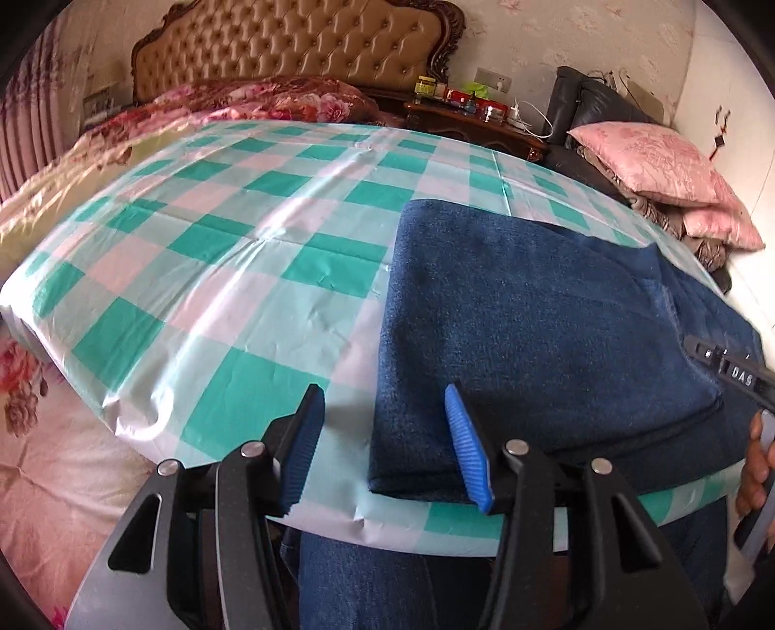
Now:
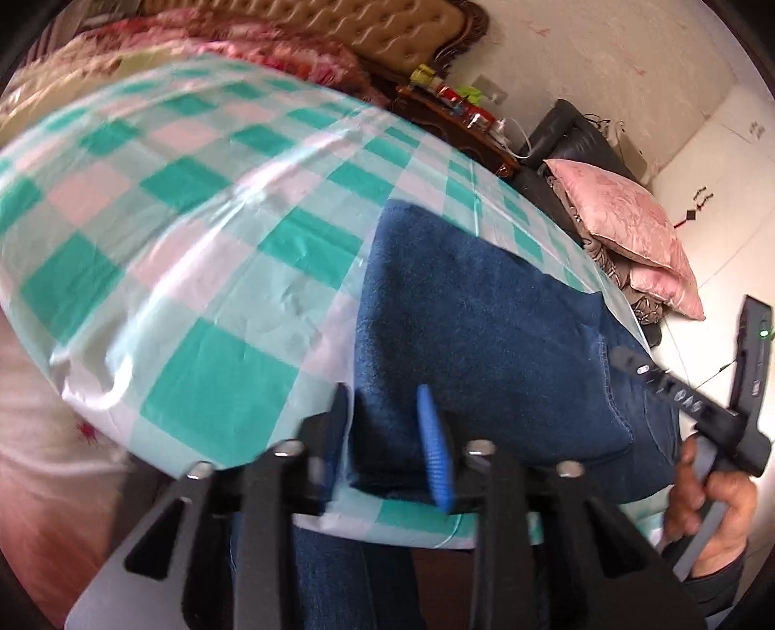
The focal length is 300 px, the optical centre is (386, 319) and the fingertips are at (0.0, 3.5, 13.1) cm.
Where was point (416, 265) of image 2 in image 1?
[442, 257]
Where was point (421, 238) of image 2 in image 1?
[443, 230]
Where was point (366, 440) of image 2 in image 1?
[390, 445]
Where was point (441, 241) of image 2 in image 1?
[466, 228]
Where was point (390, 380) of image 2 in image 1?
[413, 384]
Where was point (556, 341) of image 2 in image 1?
[616, 302]
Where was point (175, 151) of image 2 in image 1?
[196, 212]
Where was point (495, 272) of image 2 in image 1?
[531, 245]
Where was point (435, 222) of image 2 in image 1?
[456, 211]
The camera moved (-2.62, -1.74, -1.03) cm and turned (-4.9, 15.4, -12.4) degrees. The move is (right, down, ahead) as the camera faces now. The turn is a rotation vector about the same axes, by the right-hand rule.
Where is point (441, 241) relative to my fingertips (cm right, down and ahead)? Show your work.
In image 1: (466, 228)
Lens distortion: too large to triangulate
Depth by eye ≈ 23.9 cm
Right of the camera ≈ 4.6 cm
Down from the camera ≈ -6.5 cm
Offset = (right, down, depth) - fingertips = (4.6, -6.5, 23.9) - (0.0, 3.5, 13.1) = (4.6, -10.0, 10.8) cm
Between the fingers? no
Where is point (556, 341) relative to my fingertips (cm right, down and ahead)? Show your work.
In image 1: (616, 302)
Lens distortion: too large to triangulate
Depth by eye ≈ 25.1 cm
Right of the camera ≈ 16.2 cm
Down from the camera ≈ 2.2 cm
Offset = (right, down, depth) - fingertips = (16.2, 2.2, 25.1) - (0.0, 3.5, 13.1) = (16.2, -1.3, 12.0) cm
Between the fingers? no
